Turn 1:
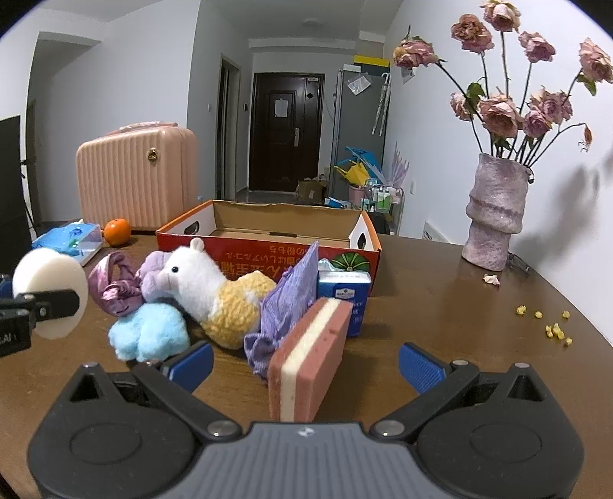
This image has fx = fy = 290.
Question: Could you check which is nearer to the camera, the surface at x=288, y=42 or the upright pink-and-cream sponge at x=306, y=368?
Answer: The upright pink-and-cream sponge at x=306, y=368

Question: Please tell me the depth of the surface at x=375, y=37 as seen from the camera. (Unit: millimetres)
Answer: ~2591 mm

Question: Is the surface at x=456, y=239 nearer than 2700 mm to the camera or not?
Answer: Yes

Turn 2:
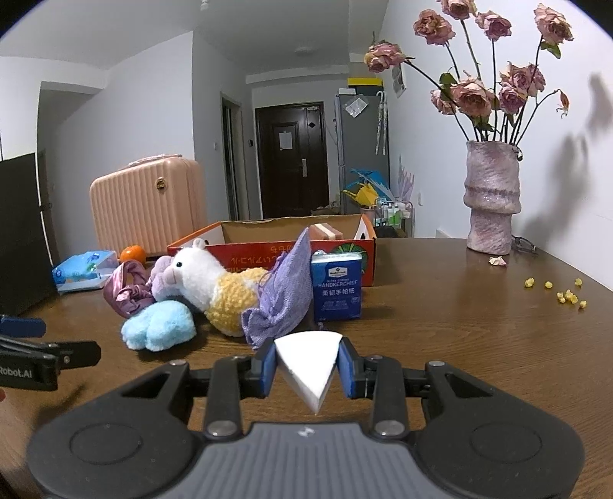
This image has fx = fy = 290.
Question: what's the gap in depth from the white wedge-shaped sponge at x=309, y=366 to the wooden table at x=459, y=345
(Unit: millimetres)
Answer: ~133 mm

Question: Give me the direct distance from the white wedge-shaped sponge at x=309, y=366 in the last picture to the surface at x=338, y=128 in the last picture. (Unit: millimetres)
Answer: ~3129 mm

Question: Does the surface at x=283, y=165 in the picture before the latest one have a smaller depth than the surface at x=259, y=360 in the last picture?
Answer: No

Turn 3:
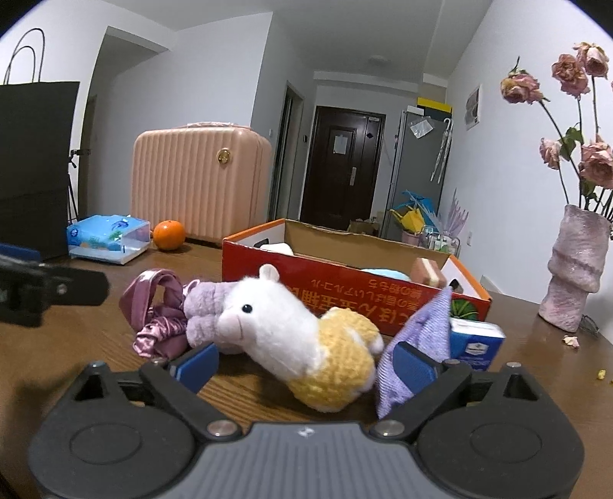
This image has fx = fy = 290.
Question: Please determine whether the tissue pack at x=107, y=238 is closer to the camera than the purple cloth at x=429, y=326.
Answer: No

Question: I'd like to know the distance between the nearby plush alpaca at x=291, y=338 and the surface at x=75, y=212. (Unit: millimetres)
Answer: ~2949 mm

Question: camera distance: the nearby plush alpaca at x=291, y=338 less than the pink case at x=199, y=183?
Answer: Yes

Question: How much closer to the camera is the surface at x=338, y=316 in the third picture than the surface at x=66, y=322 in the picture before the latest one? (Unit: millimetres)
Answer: 114 mm

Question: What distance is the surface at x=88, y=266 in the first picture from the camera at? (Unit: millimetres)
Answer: ~423 mm

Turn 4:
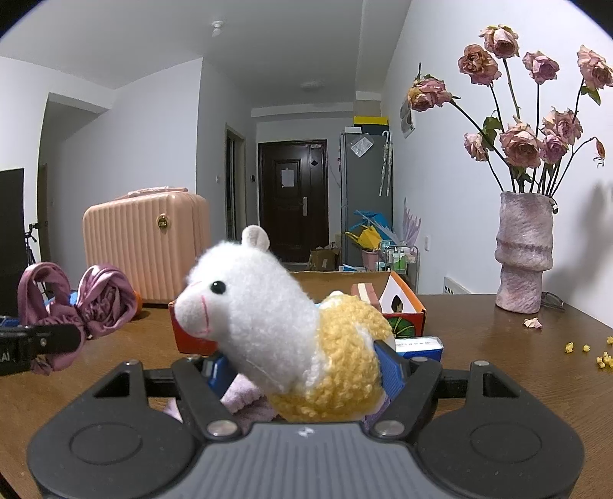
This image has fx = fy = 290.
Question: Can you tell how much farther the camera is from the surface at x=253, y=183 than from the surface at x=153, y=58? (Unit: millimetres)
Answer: ~2406 mm

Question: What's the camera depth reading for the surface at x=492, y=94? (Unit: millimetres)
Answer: ~743 mm

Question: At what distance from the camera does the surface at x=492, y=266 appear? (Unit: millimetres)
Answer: ~941 mm

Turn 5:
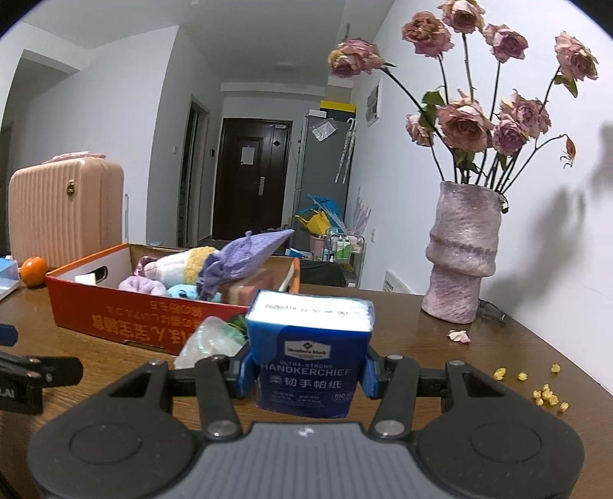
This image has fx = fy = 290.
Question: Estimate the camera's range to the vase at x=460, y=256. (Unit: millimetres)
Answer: ~420 mm

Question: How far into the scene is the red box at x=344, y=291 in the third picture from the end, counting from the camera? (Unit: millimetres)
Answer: ~314 mm

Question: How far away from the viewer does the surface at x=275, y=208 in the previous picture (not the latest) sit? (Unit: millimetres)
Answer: ~4790 mm

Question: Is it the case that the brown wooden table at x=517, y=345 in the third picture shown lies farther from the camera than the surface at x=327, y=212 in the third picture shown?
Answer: No

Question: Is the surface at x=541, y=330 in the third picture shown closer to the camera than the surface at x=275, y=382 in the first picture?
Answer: No

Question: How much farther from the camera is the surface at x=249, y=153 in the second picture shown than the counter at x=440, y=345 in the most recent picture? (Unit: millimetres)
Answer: 3853 mm

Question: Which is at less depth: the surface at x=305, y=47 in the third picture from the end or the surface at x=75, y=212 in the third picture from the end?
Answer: The surface at x=75, y=212 in the third picture from the end

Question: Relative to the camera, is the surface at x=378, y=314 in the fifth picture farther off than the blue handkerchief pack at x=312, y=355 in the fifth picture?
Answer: Yes

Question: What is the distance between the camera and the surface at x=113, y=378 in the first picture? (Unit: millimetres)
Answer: ~75 mm

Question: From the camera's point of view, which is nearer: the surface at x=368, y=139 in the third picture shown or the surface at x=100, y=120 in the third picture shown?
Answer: The surface at x=100, y=120 in the third picture shown

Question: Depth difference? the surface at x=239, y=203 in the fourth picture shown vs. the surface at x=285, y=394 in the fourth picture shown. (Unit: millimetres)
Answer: ~3843 mm

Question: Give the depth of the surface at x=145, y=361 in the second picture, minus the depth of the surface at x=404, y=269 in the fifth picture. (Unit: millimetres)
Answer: -999 mm

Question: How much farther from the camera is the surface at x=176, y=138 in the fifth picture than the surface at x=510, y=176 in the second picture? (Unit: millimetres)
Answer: 2327 mm

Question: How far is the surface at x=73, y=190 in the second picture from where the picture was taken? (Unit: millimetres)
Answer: ~2744 mm

